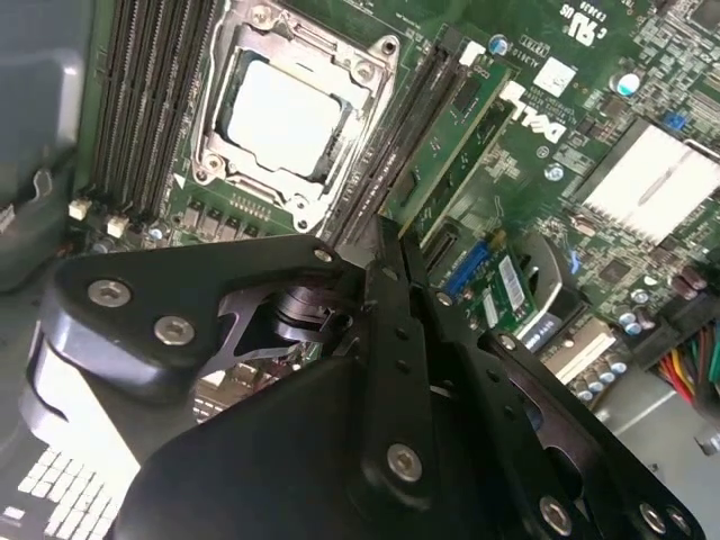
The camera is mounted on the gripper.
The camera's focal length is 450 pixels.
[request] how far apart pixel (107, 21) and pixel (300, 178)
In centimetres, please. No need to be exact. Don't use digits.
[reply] ten centimetres
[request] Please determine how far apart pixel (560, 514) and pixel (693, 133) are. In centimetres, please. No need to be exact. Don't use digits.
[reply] nineteen centimetres
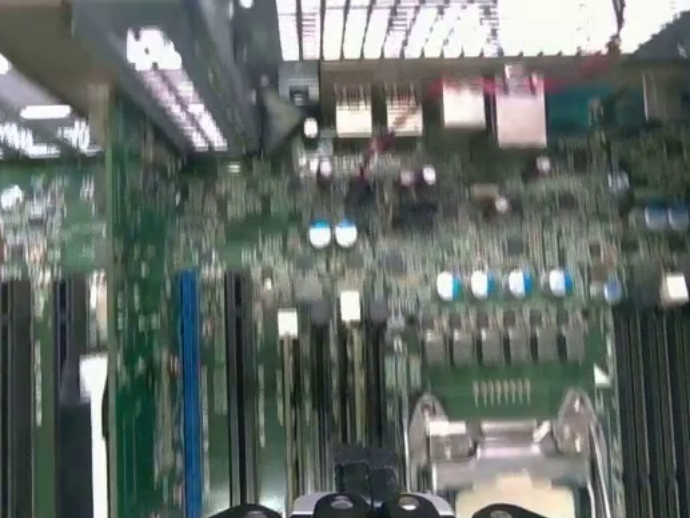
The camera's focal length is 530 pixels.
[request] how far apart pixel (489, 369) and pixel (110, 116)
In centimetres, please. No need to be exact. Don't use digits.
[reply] fifteen centimetres
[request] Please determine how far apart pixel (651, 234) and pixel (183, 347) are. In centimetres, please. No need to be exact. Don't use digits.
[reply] eighteen centimetres
